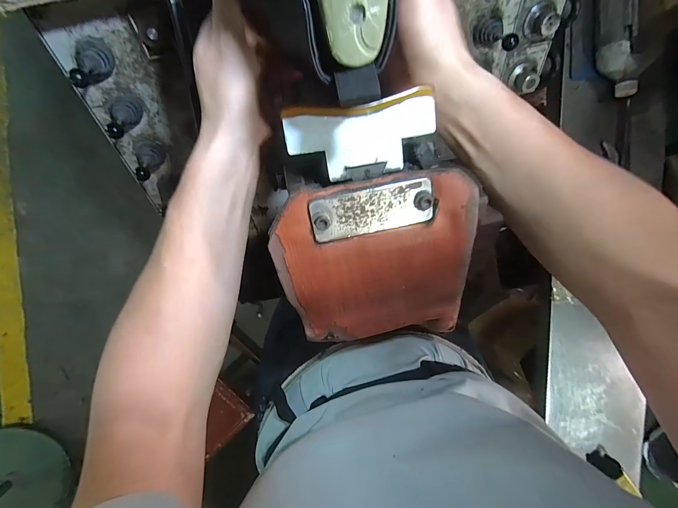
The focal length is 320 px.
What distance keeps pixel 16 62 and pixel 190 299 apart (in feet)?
5.834

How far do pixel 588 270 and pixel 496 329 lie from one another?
51.02 inches

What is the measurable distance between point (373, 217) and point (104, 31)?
0.460 m

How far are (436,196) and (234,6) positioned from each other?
0.660 feet

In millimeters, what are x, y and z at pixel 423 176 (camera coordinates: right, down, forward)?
(57, -52, 216)

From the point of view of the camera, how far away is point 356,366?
0.347 m

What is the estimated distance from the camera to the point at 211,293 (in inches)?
9.97

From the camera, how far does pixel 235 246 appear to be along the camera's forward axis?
26.6 cm

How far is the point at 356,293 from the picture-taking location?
253mm

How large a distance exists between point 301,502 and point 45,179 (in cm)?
182.2

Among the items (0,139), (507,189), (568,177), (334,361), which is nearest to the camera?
(568,177)

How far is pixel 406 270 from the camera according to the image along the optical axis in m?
0.247

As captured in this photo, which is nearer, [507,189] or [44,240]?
[507,189]

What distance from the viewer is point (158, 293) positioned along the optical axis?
236 millimetres

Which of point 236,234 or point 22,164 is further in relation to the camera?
point 22,164

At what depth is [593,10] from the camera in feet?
1.984

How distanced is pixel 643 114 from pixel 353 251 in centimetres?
78.9

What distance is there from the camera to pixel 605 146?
0.631 meters

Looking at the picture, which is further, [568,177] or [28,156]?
[28,156]

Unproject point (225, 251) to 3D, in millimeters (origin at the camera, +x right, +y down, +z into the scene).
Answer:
(-91, -2, 258)

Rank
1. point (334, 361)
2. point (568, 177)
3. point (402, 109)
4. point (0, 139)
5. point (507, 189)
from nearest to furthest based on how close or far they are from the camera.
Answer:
point (402, 109) < point (568, 177) < point (507, 189) < point (334, 361) < point (0, 139)

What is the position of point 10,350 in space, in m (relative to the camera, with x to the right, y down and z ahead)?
(-1.406, 0.416, 1.371)

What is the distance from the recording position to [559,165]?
230mm
